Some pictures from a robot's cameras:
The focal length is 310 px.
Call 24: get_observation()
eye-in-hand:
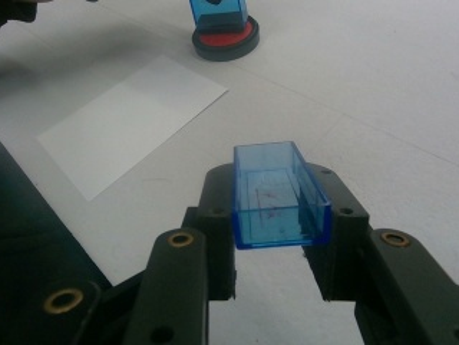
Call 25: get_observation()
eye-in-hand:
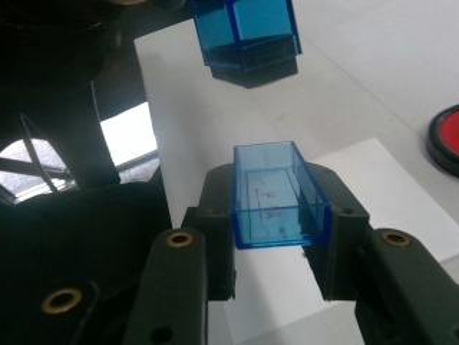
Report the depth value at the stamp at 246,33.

9.3 centimeters

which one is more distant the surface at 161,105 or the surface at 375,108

The surface at 161,105

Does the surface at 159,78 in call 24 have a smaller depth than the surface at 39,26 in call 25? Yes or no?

No

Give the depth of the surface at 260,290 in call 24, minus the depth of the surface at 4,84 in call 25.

-11.3 centimeters

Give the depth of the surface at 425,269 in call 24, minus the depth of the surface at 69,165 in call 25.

-38.7 centimeters

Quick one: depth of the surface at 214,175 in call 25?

11.1 centimeters

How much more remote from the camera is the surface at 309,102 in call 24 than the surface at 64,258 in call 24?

4.3 centimeters

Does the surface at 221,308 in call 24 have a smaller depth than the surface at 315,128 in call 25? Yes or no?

Yes

